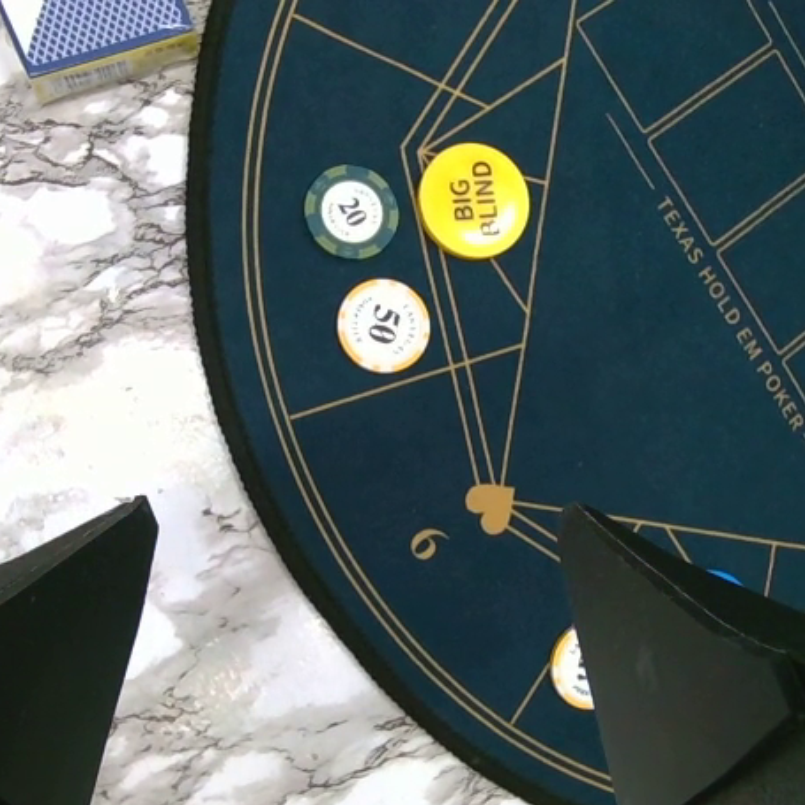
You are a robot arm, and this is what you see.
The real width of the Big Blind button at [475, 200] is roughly 5.1 cm.
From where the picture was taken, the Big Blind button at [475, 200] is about 30.3 cm away.
